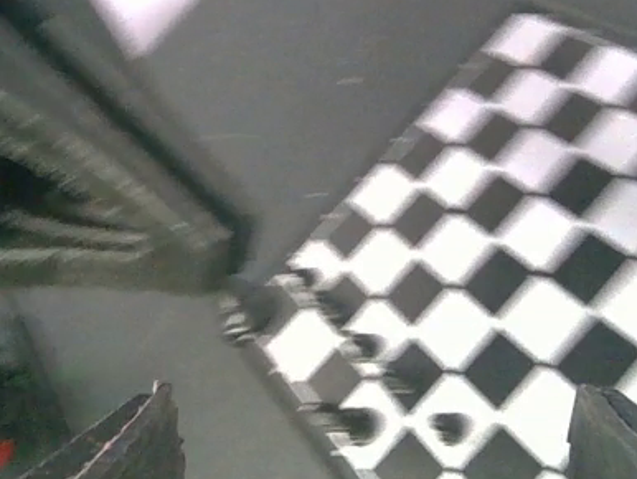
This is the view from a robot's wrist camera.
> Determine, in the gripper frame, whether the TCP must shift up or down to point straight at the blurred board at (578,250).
down
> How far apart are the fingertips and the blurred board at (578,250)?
roughly 0.238 meters
